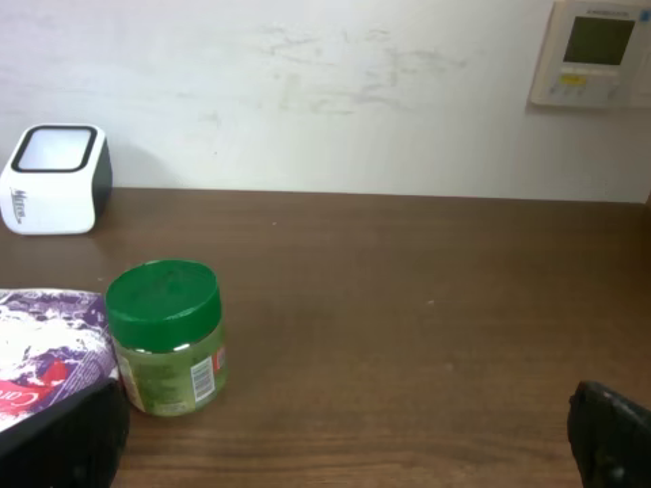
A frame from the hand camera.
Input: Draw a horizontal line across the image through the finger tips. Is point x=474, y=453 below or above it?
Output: Below
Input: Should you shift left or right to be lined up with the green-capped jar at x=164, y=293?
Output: Left
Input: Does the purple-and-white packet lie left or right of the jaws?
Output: Left
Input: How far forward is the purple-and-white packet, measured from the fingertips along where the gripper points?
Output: 12.9 centimetres
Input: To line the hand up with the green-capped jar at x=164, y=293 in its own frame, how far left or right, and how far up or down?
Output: 11.0 centimetres left, then 6.8 centimetres down
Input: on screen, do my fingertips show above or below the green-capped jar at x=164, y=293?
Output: Below
